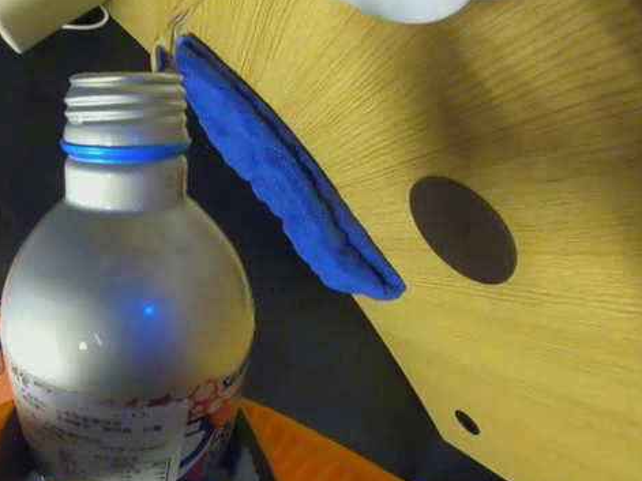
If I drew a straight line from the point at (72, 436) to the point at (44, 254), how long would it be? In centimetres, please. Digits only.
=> 4.7
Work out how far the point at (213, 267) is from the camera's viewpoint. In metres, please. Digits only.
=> 0.086
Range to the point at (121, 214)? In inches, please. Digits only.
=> 3.0
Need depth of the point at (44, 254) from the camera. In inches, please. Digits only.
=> 2.8
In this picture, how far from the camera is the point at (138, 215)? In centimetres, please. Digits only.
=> 7.7
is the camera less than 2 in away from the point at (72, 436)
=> no
